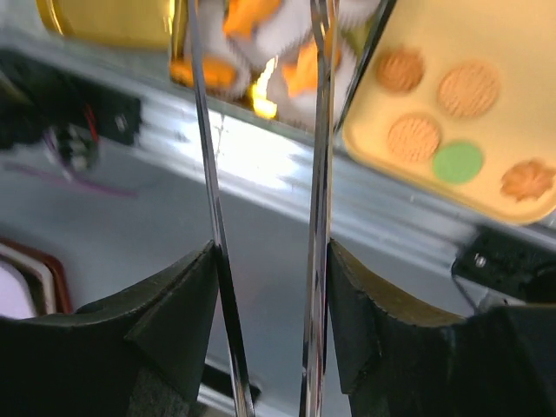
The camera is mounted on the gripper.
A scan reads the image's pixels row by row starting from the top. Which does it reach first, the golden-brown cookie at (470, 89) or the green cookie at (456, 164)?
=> the golden-brown cookie
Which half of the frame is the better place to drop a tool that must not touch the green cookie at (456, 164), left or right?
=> left
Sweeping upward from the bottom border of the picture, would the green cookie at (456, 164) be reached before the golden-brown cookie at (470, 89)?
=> yes
